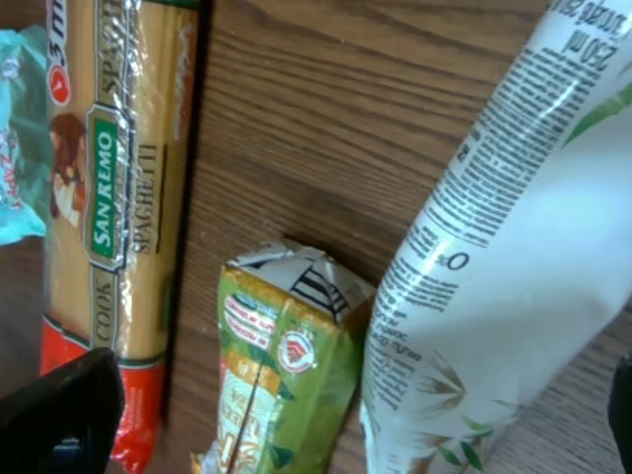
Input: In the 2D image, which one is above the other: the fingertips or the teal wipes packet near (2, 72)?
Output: the teal wipes packet near (2, 72)
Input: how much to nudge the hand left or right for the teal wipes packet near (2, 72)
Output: 19.9 centimetres to the left
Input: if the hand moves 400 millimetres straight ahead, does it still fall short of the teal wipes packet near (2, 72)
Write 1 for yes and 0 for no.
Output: 0
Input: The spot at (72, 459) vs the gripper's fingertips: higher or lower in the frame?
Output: lower
